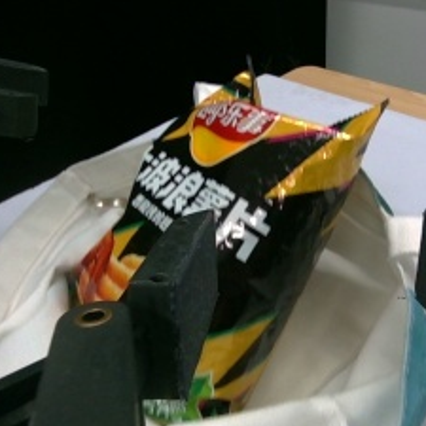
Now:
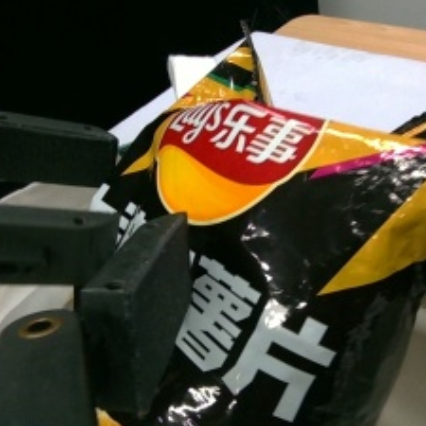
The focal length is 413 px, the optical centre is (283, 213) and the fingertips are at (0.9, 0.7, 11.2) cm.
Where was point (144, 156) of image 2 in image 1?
[180, 129]
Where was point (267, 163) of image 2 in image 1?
[247, 133]
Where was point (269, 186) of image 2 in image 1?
[246, 144]
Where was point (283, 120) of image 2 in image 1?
[257, 111]
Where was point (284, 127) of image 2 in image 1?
[258, 115]
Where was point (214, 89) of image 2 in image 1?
[225, 97]
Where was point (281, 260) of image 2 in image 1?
[248, 179]
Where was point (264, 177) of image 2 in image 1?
[244, 139]
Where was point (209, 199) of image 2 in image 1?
[215, 151]
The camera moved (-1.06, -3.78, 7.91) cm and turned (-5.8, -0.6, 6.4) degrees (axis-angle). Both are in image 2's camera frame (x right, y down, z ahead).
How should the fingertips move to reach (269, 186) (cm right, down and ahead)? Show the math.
In image 1: (246, 144)
Lens distortion: small
With the camera's turn undone = (246, 144) rotated by (5.8, 0.6, -6.4) degrees = (240, 105)
Shift in y = 105 − 186 = -81 px
Pixels from centre = 105 − 213 = -108 px
Depth = (focal length × move down − pixels from centre × move ahead) ÷ shift = (413 × (-3.78) − (-108) × 7.91) ÷ (-81) = (-1561.14 − (-854.28)) ÷ (-81) = -706.86 ÷ (-81) = 8.7 cm
Right of the camera = (x − centre x) × depth ÷ focal length = (269 − 283) × 8.7 ÷ 413 = -0.3 cm
Down from the camera = (y − centre y) × depth ÷ focal length = (186 − 213) × 8.7 ÷ 413 = -0.6 cm
From the fingertips = (right, down, depth) − fingertips = (-0.3, -0.6, 8.7) − (0.9, 0.7, 11.2) = (-1.2, -1.3, -2.5) cm
Would the fingertips close on that exact spot? no
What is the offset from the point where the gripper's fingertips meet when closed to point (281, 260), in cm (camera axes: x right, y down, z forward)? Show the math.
In image 1: (248, 179)
Lens distortion: small
With the camera's turn undone = (248, 179) rotated by (5.8, 0.6, -6.4) degrees = (246, 140)
Shift in y = 140 − 260 = -120 px
Pixels from centre = 140 − 213 = -73 px
Depth = (focal length × move down − pixels from centre × move ahead) ÷ shift = (413 × (-3.78) − (-73) × 7.91) ÷ (-120) = (-1561.14 − (-577.43)) ÷ (-120) = -983.71 ÷ (-120) = 8.2 cm
Right of the camera = (x − centre x) × depth ÷ focal length = (281 − 283) × 8.2 ÷ 413 = 0.0 cm
Down from the camera = (y − centre y) × depth ÷ focal length = (260 − 213) × 8.2 ÷ 413 = 0.9 cm
From the fingertips = (right, down, depth) − fingertips = (0.0, 0.9, 8.2) − (0.9, 0.7, 11.2) = (-0.9, 0.2, -3.0) cm
Would the fingertips close on that exact spot? maybe
